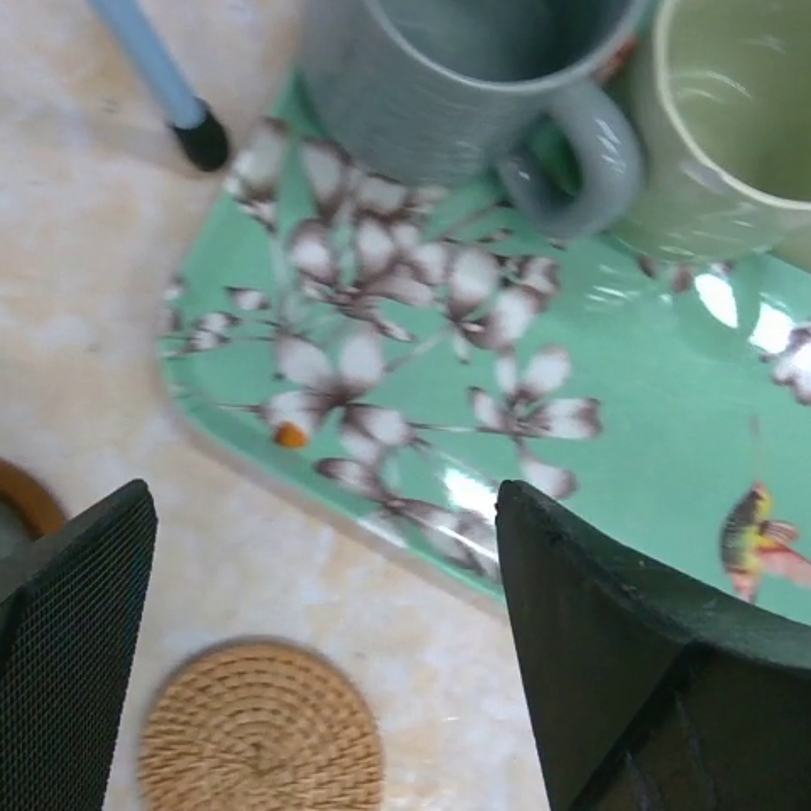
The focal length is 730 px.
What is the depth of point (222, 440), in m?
0.28
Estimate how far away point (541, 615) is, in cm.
12.0
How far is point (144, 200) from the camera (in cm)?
30.0
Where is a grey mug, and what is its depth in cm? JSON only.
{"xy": [440, 76], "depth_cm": 20.1}
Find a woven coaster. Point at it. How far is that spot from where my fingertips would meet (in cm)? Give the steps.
Where the fingertips would meet: pixel (324, 500), depth ≈ 14.9 cm
Woven coaster: pixel (261, 730), depth ≈ 28.5 cm
Forward = object depth − fingertip depth = 28.5 − 14.9 = 13.6 cm
Right of the fingertips ≈ -2.5 cm
Down from the fingertips ≈ 10.8 cm
Distance = √(forward² + right² + down²) = √(13.6² + (-2.5)² + 10.8²) = 17.5 cm
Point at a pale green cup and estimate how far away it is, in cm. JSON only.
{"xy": [803, 102], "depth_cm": 25.4}
